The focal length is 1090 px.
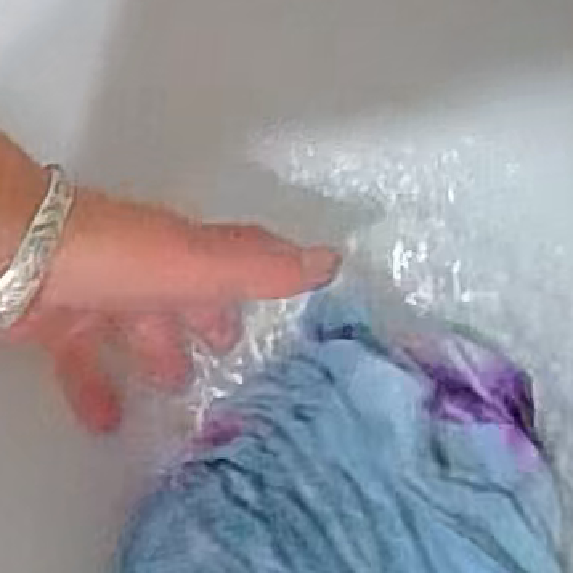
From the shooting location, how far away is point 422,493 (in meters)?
0.42

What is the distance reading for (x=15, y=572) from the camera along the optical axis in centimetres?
47.4

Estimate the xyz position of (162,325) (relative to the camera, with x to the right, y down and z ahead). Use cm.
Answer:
(-5.2, 1.6, 46.1)

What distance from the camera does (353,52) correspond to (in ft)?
1.48

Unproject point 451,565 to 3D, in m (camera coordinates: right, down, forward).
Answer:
(0.059, 0.100, 0.415)

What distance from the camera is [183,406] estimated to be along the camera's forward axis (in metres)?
0.47

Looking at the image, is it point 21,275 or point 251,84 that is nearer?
point 21,275

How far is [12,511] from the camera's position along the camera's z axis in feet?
1.55

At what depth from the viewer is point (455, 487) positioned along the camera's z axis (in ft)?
1.42

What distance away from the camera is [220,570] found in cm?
41.2

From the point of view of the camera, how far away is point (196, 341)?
46.7 cm

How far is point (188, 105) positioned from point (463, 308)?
147 millimetres

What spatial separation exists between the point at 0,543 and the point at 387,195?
223mm

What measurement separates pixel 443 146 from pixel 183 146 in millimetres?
113

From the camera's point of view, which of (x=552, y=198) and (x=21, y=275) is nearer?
(x=21, y=275)

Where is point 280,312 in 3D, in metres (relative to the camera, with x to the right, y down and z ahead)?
(-0.003, 0.011, 0.487)

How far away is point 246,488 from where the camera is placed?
1.400ft

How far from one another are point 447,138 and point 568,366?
0.11m

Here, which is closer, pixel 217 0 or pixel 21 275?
pixel 21 275

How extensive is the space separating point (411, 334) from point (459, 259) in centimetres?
4.0

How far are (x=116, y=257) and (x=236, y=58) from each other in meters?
0.13
